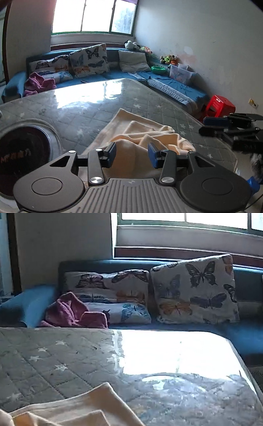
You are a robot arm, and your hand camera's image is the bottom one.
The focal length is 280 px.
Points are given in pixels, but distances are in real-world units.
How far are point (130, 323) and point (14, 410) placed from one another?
4.589 feet

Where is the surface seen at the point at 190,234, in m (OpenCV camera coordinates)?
(0.594, -0.845, 2.596)

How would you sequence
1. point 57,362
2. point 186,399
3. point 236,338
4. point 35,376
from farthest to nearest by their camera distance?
point 236,338, point 57,362, point 35,376, point 186,399

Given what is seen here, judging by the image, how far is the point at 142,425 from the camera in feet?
1.093

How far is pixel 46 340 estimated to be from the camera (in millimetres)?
633

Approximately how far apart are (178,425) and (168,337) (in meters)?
0.322

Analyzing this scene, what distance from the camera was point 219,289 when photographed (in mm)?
1889

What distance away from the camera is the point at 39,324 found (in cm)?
153.6

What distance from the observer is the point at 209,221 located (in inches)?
104.99

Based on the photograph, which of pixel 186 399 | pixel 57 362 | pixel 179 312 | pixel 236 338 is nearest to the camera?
pixel 186 399

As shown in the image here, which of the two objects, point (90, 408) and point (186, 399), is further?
point (186, 399)

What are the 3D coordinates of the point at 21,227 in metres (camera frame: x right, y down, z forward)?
(-0.851, -0.779, 2.027)

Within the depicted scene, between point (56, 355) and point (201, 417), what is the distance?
323 mm

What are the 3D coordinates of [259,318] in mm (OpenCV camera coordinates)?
(991, -40, 1965)

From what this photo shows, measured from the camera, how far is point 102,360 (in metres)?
0.533

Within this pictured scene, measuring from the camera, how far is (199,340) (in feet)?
2.125

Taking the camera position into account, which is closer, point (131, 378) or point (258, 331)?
point (131, 378)

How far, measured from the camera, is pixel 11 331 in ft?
2.279

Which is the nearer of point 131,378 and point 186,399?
point 186,399

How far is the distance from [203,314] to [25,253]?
144.1 centimetres

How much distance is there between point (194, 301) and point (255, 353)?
61.0 cm

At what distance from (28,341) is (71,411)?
0.321 metres

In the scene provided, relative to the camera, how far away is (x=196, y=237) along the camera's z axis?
2600 mm
